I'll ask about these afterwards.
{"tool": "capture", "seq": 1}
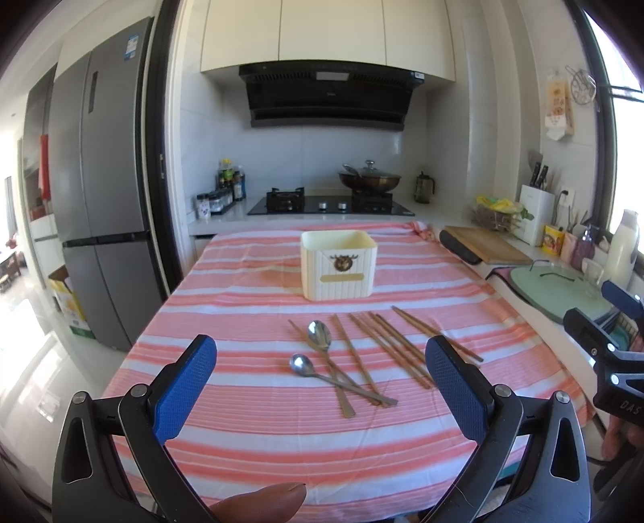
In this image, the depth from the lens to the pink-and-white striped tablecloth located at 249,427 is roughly 27.2 cm.
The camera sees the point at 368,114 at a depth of 118.8 cm.
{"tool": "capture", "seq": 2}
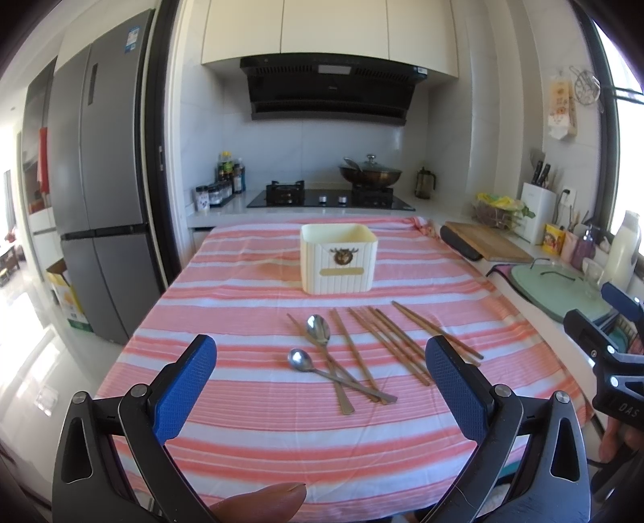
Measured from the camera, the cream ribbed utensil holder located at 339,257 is 51.2 cm away.
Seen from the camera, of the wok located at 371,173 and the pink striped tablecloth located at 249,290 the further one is the wok.
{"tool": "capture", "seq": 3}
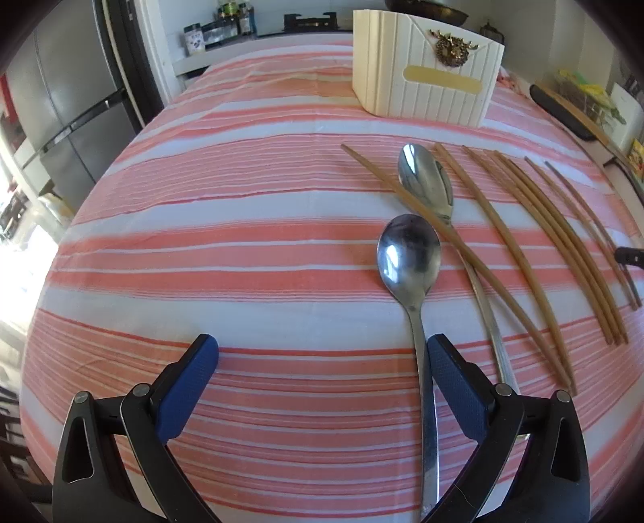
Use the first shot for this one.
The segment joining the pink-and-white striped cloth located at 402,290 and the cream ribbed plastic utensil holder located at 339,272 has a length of 18.5 cm.
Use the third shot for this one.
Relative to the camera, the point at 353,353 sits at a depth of 10.9 cm.
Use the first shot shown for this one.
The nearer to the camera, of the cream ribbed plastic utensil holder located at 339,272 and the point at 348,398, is the point at 348,398.
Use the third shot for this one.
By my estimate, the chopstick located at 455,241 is 13.6 cm from the camera.
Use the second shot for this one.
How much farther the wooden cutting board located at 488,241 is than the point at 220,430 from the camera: 44.1 cm.
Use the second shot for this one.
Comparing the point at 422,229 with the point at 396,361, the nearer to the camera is the point at 396,361.
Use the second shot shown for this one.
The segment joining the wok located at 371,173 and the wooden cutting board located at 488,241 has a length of 59.6 cm.
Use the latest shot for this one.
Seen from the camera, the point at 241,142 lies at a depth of 20.8 cm.
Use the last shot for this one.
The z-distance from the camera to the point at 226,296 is 12.6 cm.
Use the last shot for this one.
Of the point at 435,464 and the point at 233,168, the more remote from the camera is the point at 233,168.
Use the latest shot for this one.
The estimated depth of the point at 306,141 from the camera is 20.1 cm.
